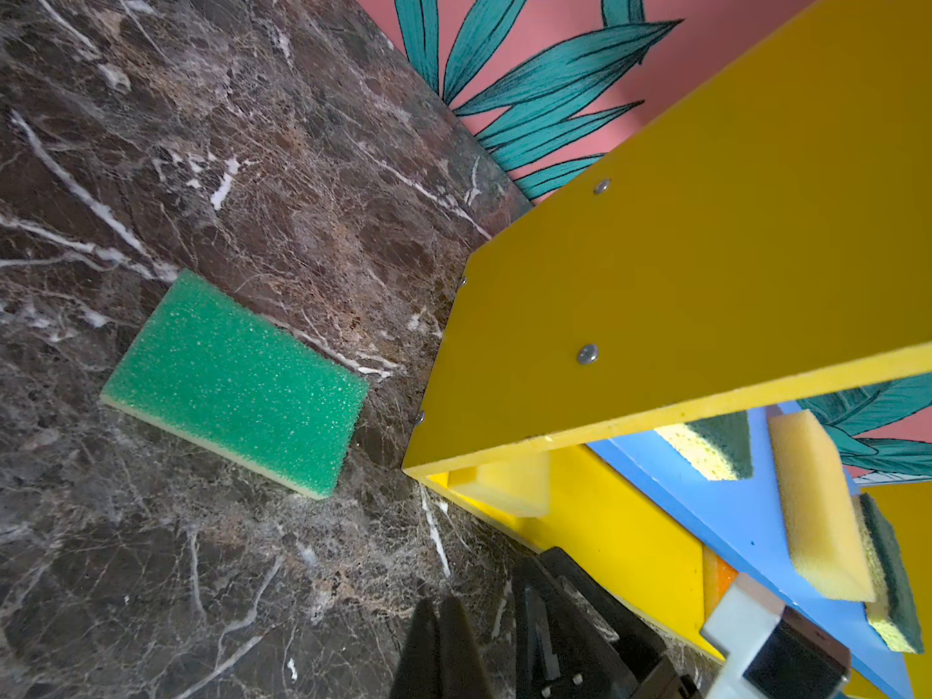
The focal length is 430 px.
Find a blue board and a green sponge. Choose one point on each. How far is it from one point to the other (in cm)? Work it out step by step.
Blue board: pixel (730, 513), depth ≈ 25.0 cm
Green sponge: pixel (215, 376), depth ≈ 21.2 cm
Offset in the image plane ≈ 28.7 cm
Depth offset = 25.0 - 21.2 = 3.8 cm
Total distance = sqrt(offset in the image plane^2 + depth offset^2) = sqrt(28.7^2 + 3.8^2) = 29.0 cm
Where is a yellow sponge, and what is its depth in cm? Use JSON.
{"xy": [820, 516], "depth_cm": 28.9}
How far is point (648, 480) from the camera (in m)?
0.204
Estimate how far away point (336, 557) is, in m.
0.247
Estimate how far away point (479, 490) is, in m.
0.286
